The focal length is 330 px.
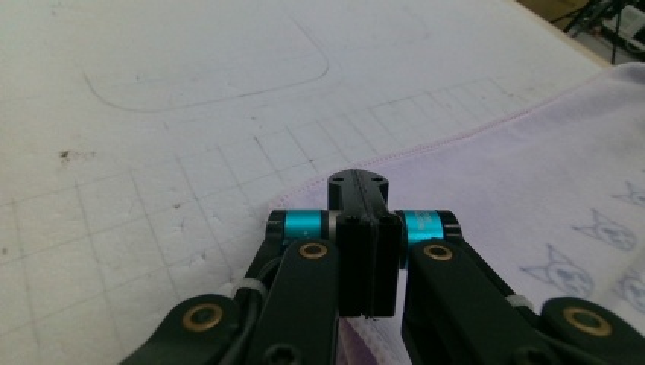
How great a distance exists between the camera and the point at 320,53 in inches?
9.29

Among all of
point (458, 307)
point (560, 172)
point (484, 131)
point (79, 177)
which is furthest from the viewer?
point (484, 131)

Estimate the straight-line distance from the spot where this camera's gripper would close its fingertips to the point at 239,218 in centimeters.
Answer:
5.4

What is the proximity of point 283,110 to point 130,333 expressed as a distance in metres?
0.130

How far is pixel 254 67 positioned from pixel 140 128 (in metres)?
0.082

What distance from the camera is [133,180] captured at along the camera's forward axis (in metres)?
0.139

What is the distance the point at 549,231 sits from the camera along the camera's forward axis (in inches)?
7.29

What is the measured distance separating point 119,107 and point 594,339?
0.190 meters

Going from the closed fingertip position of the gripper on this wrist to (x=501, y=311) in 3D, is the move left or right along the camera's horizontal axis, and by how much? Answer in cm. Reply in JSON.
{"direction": "right", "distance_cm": 2.1}

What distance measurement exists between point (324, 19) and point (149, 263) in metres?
0.230

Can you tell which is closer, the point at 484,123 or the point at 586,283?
the point at 586,283

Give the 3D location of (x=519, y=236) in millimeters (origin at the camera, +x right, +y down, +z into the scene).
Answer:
(106, 29, 177)

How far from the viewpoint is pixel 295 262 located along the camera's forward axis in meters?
0.067

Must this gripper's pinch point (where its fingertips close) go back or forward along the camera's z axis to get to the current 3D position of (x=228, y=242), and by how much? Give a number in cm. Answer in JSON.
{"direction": "forward", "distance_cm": 2.0}

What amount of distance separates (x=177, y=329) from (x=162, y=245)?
82 mm

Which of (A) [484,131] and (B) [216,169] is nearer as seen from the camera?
(B) [216,169]

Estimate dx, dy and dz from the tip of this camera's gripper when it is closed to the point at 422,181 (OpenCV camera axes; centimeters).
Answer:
(4.6, -0.8, 7.0)

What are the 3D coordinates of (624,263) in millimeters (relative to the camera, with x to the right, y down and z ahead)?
(170, 46, 185)

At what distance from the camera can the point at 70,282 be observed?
110 millimetres

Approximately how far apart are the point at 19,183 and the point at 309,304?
13.6 centimetres

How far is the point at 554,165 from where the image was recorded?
0.196 m

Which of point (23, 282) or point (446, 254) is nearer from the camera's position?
point (446, 254)

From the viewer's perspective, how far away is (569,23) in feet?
7.239

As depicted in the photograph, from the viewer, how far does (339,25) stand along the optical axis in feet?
0.884

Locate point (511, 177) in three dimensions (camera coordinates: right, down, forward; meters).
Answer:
(0.110, -0.003, 0.191)

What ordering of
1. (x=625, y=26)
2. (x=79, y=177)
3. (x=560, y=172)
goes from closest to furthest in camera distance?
(x=79, y=177) → (x=560, y=172) → (x=625, y=26)

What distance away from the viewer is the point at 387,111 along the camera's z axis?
21.4cm
